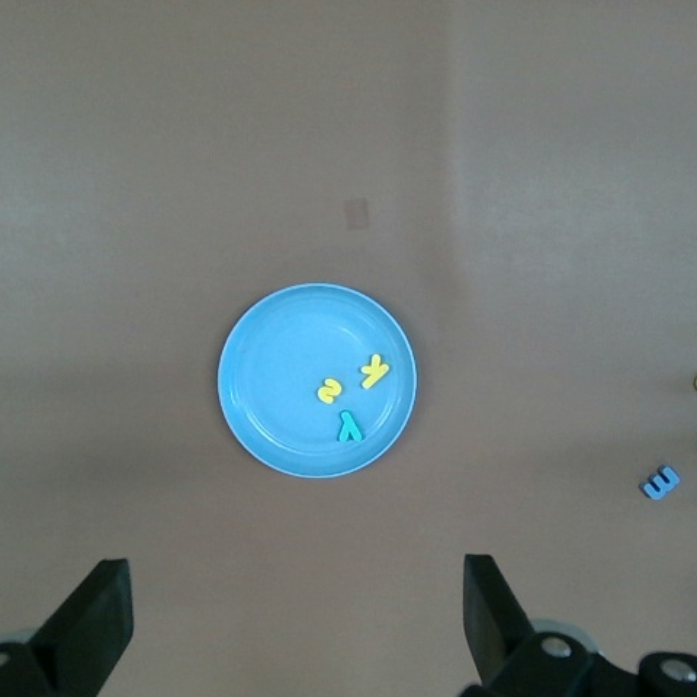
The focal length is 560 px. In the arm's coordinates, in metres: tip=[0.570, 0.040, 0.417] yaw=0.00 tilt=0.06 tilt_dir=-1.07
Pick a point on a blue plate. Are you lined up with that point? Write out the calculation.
Blue plate: at (310, 334)
Where the gripper would land: (314, 359)
Offset right in the picture ≈ -0.004 m
Offset up in the picture ≈ 0.026 m
Picture right, in the arm's axes = (cos(yaw), sin(yaw)) = (cos(0.00), sin(0.00)) = (1.000, 0.000)
Picture up, in the arm's axes = (-sin(yaw), cos(yaw)) = (0.000, 1.000)
Move = offset right · picture right + offset up · picture up = -0.004 · (1.000, 0.000) + 0.026 · (0.000, 1.000) = (-0.004, 0.026) m
Goal = tip + move = (0.570, 0.040) + (-0.004, 0.026) = (0.566, 0.066) m
Length of the move = √((-0.004)² + 0.026²) = 0.026 m
Lined up (within 0.02 m)? 0.026 ≥ 0.02, so no
